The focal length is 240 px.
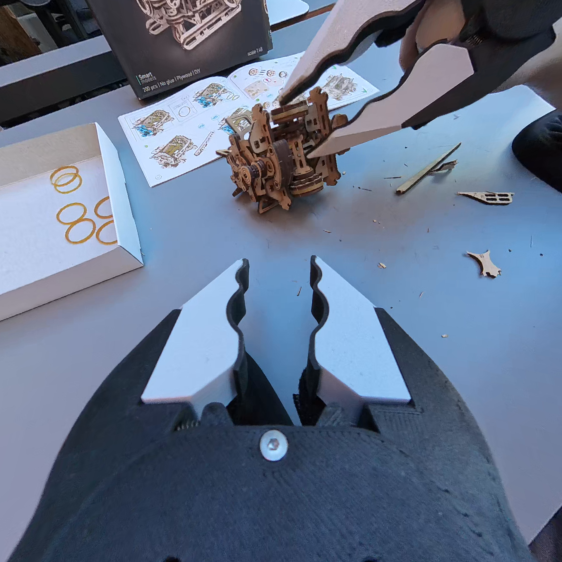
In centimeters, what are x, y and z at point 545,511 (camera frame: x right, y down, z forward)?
(14.7, 12.8, 13.1)

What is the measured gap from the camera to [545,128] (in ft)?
0.772

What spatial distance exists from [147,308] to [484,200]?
316 millimetres

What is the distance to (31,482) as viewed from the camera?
0.478ft

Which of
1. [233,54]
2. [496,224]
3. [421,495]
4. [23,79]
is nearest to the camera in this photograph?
[421,495]

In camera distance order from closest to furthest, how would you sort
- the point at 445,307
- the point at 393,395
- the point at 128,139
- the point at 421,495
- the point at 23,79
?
the point at 421,495 < the point at 393,395 < the point at 445,307 < the point at 128,139 < the point at 23,79

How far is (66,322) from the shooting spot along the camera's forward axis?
0.189m

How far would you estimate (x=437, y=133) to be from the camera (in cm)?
26.5

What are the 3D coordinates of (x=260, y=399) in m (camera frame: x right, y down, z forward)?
(-0.013, 0.073, 0.145)

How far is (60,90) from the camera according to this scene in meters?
0.332

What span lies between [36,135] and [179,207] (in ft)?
0.772

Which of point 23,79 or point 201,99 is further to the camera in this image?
point 23,79

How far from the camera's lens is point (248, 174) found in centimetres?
17.6

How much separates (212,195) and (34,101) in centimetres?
32.2

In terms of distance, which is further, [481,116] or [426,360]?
[481,116]

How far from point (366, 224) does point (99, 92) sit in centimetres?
41.5

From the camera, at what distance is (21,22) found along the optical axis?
1.734 meters

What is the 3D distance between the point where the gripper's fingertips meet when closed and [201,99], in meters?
0.278

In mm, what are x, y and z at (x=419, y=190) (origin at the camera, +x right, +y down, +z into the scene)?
(136, -90, 232)

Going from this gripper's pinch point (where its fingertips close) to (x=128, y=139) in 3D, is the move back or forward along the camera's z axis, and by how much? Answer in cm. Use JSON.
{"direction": "forward", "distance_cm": 12.8}

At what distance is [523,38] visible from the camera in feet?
0.401

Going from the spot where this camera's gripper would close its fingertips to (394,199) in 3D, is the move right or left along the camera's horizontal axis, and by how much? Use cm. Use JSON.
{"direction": "right", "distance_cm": 11.1}

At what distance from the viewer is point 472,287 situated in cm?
18.8

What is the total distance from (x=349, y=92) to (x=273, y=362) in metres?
0.339

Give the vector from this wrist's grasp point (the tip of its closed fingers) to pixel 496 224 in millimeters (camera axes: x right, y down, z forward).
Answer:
(194, -37, 59)

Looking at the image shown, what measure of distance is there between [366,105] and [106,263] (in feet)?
0.716

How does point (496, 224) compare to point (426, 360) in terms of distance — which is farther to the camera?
point (496, 224)
